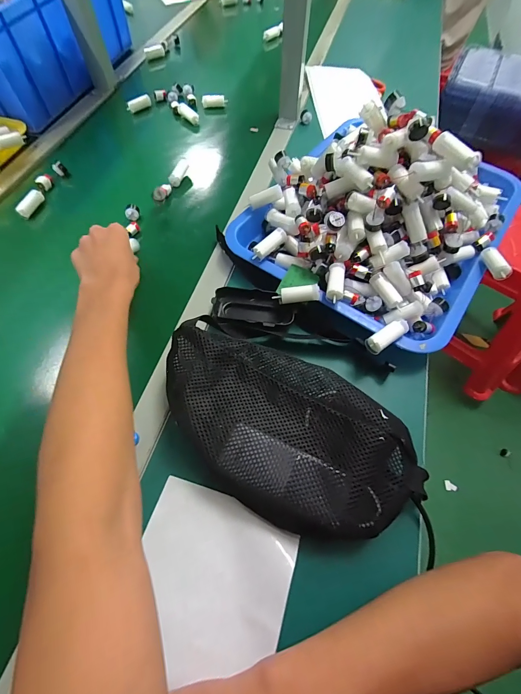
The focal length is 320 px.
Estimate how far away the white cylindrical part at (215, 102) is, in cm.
72.5
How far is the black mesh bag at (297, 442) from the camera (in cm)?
33.4
